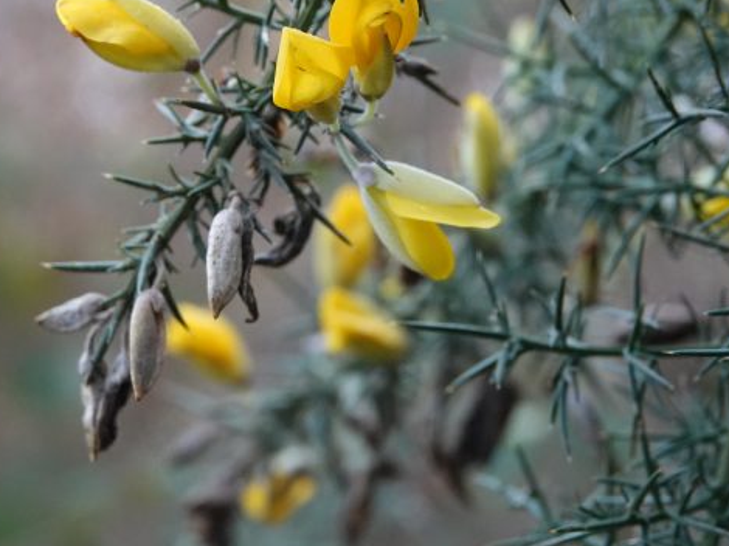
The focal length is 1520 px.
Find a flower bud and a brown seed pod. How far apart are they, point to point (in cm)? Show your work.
Flower bud: pixel (129, 31), depth ≈ 17.4 cm
Brown seed pod: pixel (146, 340), depth ≈ 16.5 cm
Difference in the image plane ≈ 3.4 cm
Depth difference = 17.4 − 16.5 = 0.9 cm
Straight-line distance = √(difference in the image plane² + depth difference²) = √(3.4² + 0.9²) = 3.5 cm
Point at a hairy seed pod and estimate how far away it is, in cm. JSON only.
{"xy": [228, 253], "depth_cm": 16.3}
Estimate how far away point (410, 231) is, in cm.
17.3
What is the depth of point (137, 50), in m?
0.17
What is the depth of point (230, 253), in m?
0.16
